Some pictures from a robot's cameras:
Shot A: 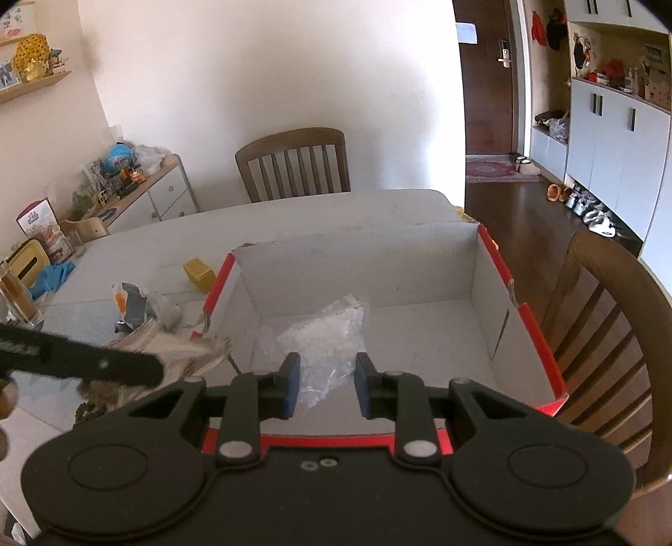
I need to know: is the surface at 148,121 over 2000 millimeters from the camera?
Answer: No.
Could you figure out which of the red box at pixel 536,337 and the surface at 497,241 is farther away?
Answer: The surface at 497,241.
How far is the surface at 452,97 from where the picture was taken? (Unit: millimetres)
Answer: 1030 millimeters.
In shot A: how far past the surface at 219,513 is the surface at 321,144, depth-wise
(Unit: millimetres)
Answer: 1092 millimeters.
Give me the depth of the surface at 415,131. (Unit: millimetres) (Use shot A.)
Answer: 1151 millimeters.
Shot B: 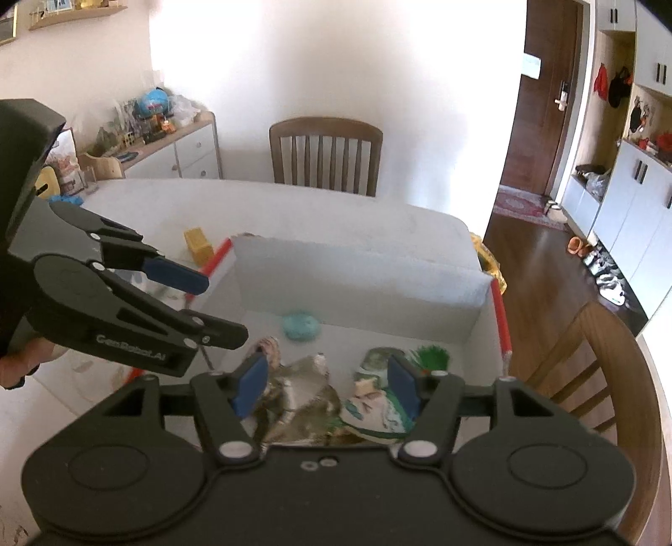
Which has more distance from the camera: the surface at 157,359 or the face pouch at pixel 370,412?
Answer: The face pouch at pixel 370,412.
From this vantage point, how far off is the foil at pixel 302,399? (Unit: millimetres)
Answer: 247 millimeters.
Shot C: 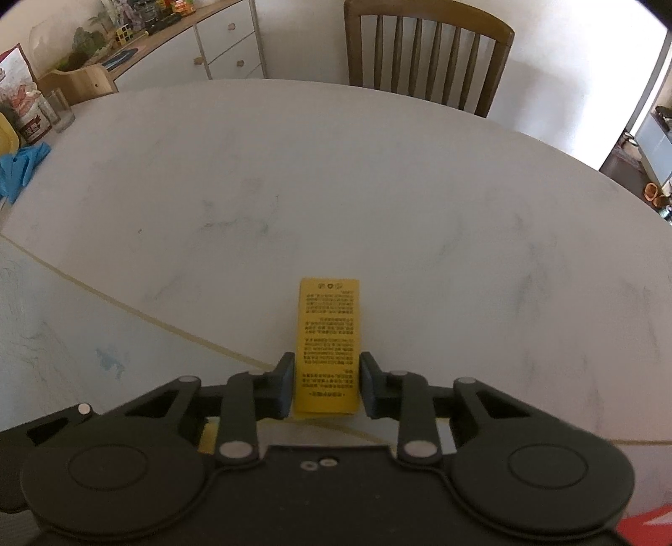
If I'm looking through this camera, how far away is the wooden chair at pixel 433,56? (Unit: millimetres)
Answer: 671 millimeters.
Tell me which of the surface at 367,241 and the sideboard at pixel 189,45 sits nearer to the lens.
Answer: The surface at 367,241.
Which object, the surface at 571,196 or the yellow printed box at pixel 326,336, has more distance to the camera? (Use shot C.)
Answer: The surface at 571,196.
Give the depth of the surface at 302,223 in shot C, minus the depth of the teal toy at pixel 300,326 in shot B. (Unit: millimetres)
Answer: -122 millimeters.
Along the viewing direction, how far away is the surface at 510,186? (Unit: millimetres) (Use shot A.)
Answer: 2139 millimeters.
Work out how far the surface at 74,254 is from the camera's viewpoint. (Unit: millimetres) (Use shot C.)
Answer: 228 millimeters.
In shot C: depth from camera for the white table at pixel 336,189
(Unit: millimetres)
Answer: 236 millimeters.
